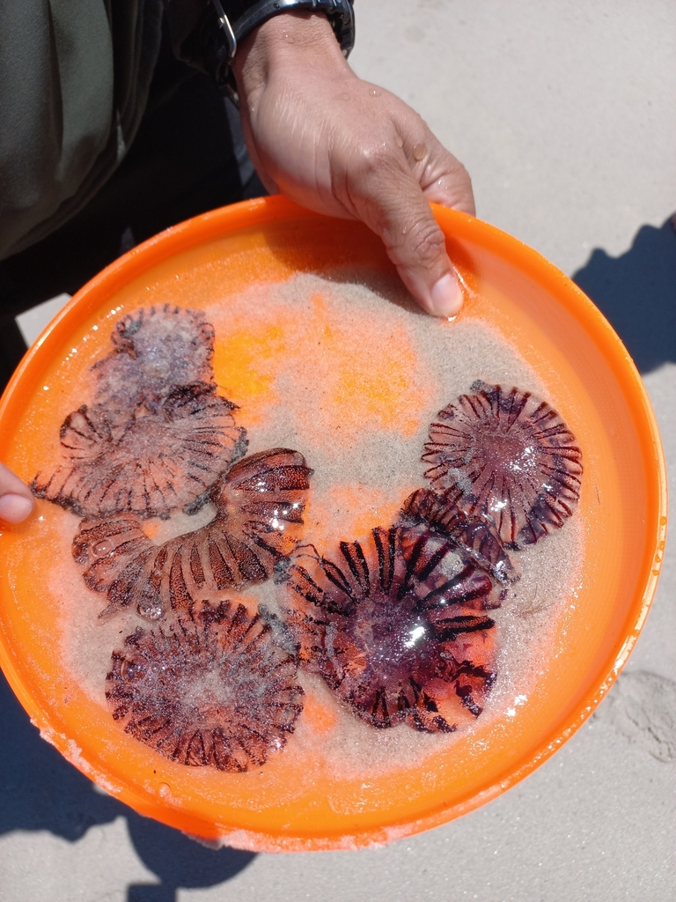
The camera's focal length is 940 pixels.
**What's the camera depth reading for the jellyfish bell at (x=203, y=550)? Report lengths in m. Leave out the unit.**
0.377

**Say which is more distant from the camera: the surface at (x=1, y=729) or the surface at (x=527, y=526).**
surface at (x=1, y=729)

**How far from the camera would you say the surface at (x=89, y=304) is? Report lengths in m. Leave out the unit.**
0.416

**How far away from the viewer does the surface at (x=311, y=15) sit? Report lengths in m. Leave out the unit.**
0.442

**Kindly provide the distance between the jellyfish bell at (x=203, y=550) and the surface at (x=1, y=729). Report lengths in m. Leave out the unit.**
0.238

